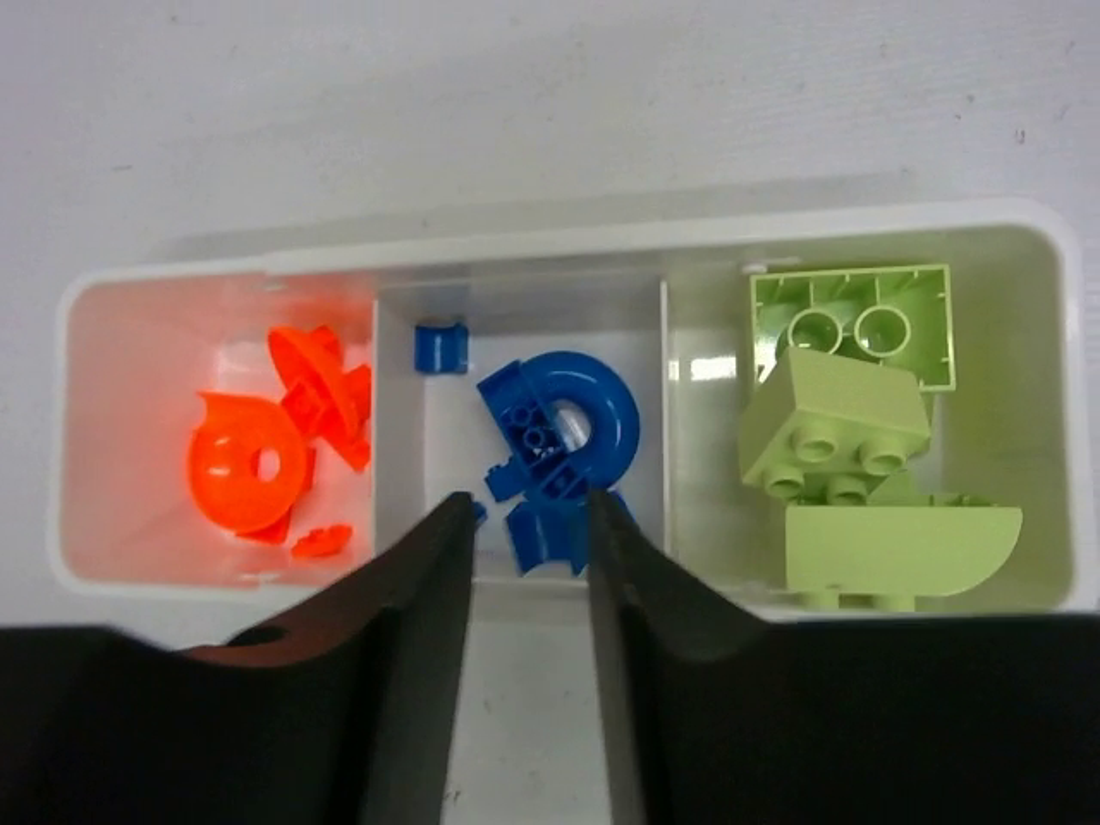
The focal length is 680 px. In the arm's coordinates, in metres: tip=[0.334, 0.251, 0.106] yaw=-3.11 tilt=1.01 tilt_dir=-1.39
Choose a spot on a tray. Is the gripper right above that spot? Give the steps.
Tray: at (568, 241)
Going straight down, the gripper lands at: (595, 502)
Error right in the image ≈ 0.006 m, ignoring height (the point only appears left of the landing spot because of the viewpoint)
Error up in the image ≈ 0.065 m
Image right, in the arm's axes = (cos(yaw), sin(yaw)) = (cos(-3.11), sin(-3.11)) = (-1.000, -0.032)
Image up, in the arm's axes = (-sin(yaw), cos(yaw)) = (0.032, -1.000)
Move = error right × image right + error up × image up = 0.006 × (-1.000, -0.032) + 0.065 × (0.032, -1.000) = (-0.004, -0.065) m
Goal = tip + move = (0.334, 0.251) + (-0.004, -0.065) = (0.330, 0.186) m
Distance to move = √((-0.004)² + (-0.065)²) = 0.065 m
Lined up (within 0.02 m)? 0.065 ≥ 0.02, so no
